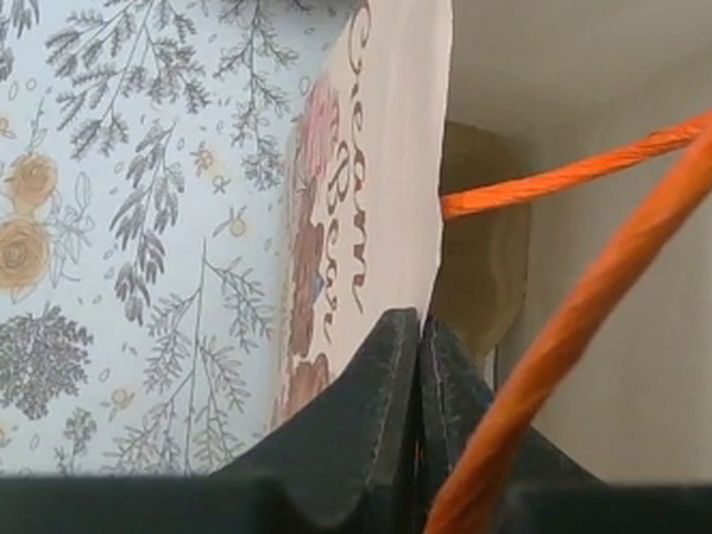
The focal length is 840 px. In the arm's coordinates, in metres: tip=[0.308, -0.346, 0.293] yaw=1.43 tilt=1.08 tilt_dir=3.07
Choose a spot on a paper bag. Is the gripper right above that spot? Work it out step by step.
Paper bag: at (702, 247)
Where the gripper would land: (496, 376)
Error right in the image ≈ 0.070 m
Error up in the image ≈ 0.033 m
Image right, in the arm's axes = (cos(yaw), sin(yaw)) = (cos(1.43), sin(1.43)) = (0.140, 0.990)
Image up, in the arm's axes = (-sin(yaw), cos(yaw)) = (-0.990, 0.140)
Move = error right * image right + error up * image up = 0.070 * (0.140, 0.990) + 0.033 * (-0.990, 0.140) = (-0.023, 0.074) m
New position = tip + move = (0.308, -0.346) + (-0.023, 0.074) = (0.285, -0.272) m
Length of the move = sqrt((-0.023)^2 + 0.074^2) = 0.077 m
Lined up (within 0.02 m)? 0.077 >= 0.02, so no
